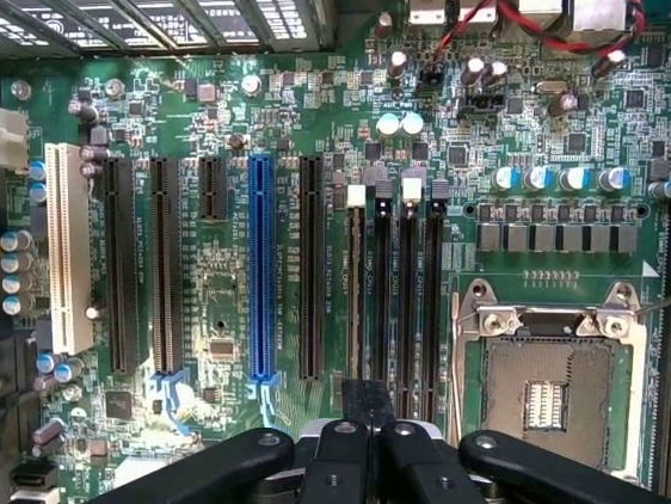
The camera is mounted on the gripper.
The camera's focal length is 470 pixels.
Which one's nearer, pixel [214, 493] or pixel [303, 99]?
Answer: pixel [214, 493]
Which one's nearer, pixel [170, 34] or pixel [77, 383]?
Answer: pixel [170, 34]
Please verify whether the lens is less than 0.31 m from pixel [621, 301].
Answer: yes
